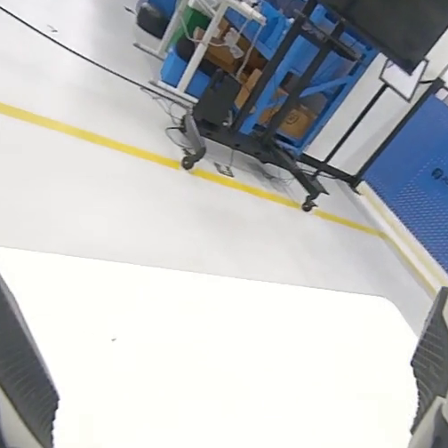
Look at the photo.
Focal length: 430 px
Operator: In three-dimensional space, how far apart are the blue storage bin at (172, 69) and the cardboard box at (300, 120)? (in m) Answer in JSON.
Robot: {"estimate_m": 1.034}
